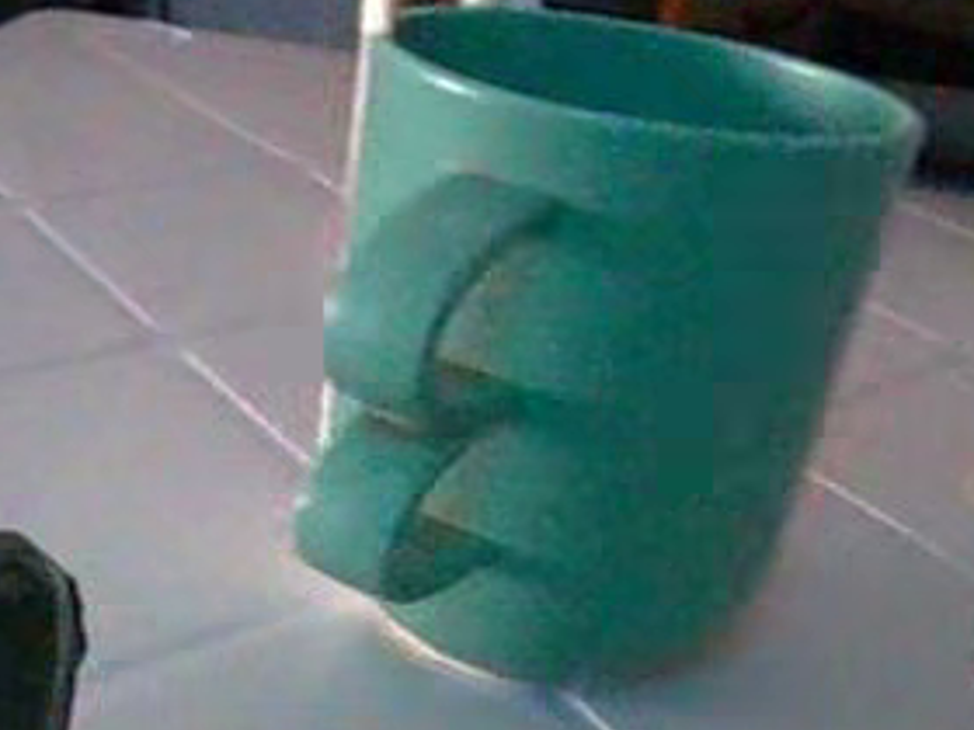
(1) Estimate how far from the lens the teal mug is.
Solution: Approximately 17.6 cm
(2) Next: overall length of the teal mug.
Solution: Approximately 11.2 cm
